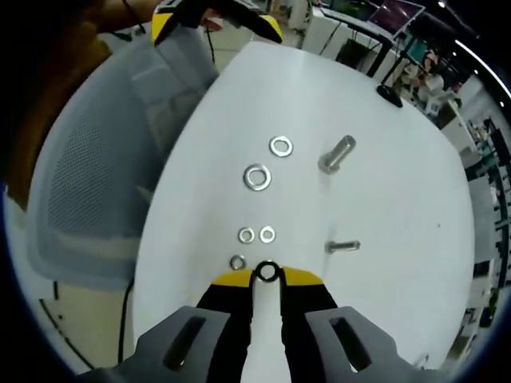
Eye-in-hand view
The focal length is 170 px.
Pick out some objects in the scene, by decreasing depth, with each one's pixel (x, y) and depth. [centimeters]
- silver metal bolt: [330, 162], 21.4 cm
- silver metal bolt: [330, 246], 18.9 cm

